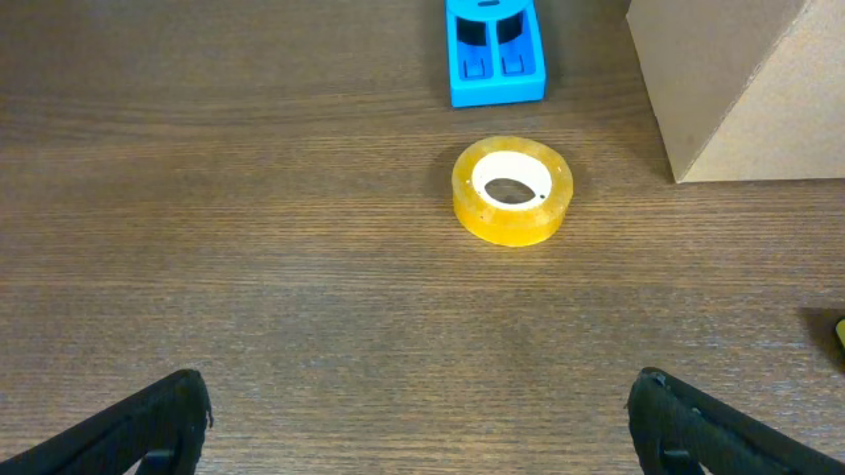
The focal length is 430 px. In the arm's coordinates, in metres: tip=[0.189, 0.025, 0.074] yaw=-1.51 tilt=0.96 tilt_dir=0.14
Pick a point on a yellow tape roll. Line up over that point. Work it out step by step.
Yellow tape roll: at (515, 158)
Spot straight below the gripper: (445, 427)
Offset right in the image ≈ 0.038 m
Offset up in the image ≈ 0.120 m
Image right, in the arm's axes = (cos(yaw), sin(yaw)) = (cos(-1.51), sin(-1.51)) = (0.061, -0.998)
Image up, in the arm's axes = (-sin(yaw), cos(yaw)) = (0.998, 0.061)
Move = offset right × image right + offset up × image up = 0.038 × (0.061, -0.998) + 0.120 × (0.998, 0.061) = (0.122, -0.031) m
Target = tip + move = (0.189, 0.025) + (0.122, -0.031) = (0.311, -0.006) m
Length of the move = √(0.122² + (-0.031)²) = 0.126 m
Lined up before moving (within 0.02 m)? 0.126 ≥ 0.02, so no
